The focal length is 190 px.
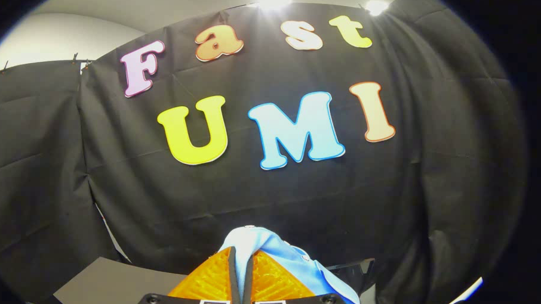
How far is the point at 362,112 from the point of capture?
776mm

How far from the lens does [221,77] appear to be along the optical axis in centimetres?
77.1

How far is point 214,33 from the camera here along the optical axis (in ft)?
2.433

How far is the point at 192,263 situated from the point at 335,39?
60.73 inches

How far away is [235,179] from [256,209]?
0.604 ft

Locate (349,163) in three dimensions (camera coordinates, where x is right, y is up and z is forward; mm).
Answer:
(348, -50, 799)

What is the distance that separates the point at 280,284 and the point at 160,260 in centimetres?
113.7

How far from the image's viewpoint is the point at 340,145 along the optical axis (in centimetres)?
79.0

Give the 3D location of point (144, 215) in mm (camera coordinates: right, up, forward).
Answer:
(-632, -366, 773)

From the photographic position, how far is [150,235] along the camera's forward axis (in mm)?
781

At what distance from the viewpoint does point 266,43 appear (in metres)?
0.747

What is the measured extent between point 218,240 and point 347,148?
0.793 meters

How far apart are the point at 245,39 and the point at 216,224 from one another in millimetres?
1029

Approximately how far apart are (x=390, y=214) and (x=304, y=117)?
2.439 feet

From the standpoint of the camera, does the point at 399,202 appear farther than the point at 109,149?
Yes

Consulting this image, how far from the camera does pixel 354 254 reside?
852mm

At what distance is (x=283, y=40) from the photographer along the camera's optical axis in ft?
2.445

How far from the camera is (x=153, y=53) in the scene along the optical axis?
2.397ft

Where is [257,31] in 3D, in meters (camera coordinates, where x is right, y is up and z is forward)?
(-0.038, 0.661, 0.739)
